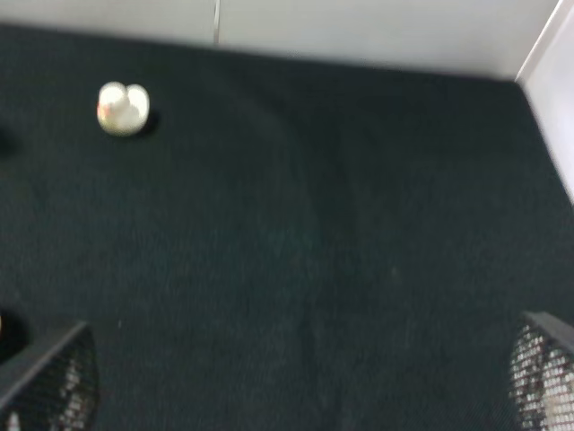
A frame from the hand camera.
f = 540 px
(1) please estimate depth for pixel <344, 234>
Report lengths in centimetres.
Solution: 47.9 centimetres
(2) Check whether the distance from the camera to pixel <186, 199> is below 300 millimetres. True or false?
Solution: False
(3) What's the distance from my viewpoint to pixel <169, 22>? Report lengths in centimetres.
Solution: 61.1 centimetres
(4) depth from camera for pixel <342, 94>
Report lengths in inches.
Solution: 23.9 inches
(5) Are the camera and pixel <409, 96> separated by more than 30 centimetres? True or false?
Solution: True
